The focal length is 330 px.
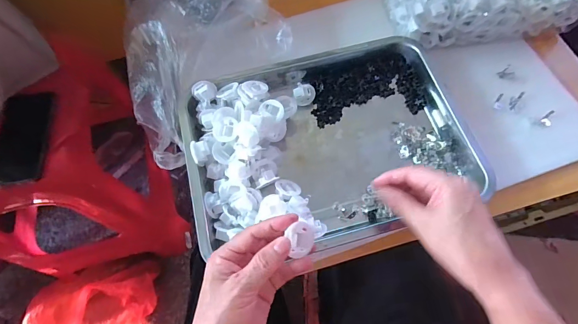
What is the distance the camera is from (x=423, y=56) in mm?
488

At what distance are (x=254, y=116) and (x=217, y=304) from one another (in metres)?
0.232

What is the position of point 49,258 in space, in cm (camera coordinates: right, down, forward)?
(-70.7, 28.6, 96.3)

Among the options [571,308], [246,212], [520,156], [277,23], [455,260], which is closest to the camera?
[455,260]

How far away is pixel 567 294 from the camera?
24.09 inches

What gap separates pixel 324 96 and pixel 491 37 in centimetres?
28.9

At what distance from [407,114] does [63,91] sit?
25.12 inches

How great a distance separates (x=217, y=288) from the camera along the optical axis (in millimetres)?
291

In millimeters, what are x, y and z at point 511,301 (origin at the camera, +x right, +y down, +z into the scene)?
(182, 114, 268)

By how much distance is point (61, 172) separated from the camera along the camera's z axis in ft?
1.980

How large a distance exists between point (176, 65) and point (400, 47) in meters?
0.339

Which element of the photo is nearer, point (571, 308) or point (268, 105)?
point (268, 105)

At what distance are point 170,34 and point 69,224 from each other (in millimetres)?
1034

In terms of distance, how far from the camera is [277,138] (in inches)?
17.86

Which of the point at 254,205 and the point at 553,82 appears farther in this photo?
the point at 553,82

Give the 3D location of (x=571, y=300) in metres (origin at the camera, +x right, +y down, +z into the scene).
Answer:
(0.527, 0.258, 0.609)

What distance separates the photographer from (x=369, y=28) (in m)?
0.556

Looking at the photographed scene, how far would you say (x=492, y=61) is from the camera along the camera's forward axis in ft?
1.689

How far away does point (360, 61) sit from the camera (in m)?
0.503

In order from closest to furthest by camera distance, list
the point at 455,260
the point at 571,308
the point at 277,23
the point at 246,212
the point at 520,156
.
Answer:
the point at 455,260 → the point at 246,212 → the point at 520,156 → the point at 277,23 → the point at 571,308

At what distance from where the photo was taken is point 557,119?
0.467m

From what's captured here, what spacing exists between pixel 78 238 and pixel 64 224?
73 millimetres

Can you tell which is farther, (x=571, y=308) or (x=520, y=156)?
(x=571, y=308)
